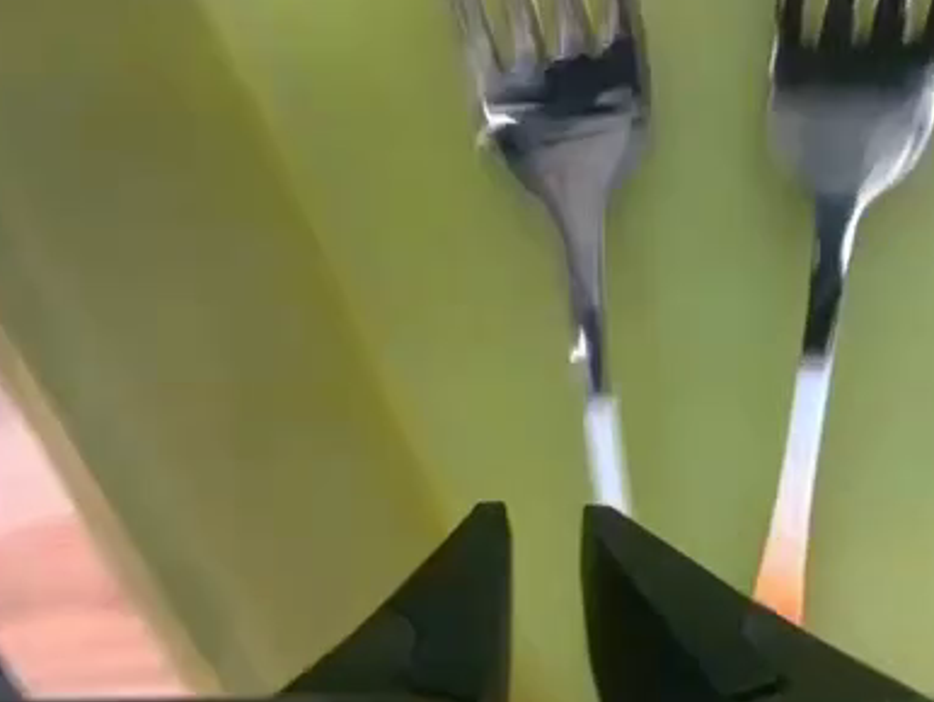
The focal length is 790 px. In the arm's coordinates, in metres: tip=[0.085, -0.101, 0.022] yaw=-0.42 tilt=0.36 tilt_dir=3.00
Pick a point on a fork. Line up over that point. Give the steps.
Fork: at (560, 98)
Where the gripper would land: (596, 433)
Gap right in the picture ≈ -0.008 m
Gap up in the picture ≈ 0.055 m
Picture right, in the arm's axes = (cos(yaw), sin(yaw)) = (cos(-0.42), sin(-0.42)) = (0.913, -0.408)
Picture up, in the arm's axes = (-sin(yaw), cos(yaw)) = (0.408, 0.913)
Move = gap right × picture right + gap up × picture up = -0.008 × (0.913, -0.408) + 0.055 × (0.408, 0.913) = (0.015, 0.053) m
Goal = tip + move = (0.085, -0.101) + (0.015, 0.053) = (0.100, -0.048) m
Distance to move = √(0.015² + 0.053²) = 0.055 m
Already lined up (within 0.02 m)? 0.055 ≥ 0.02, so no
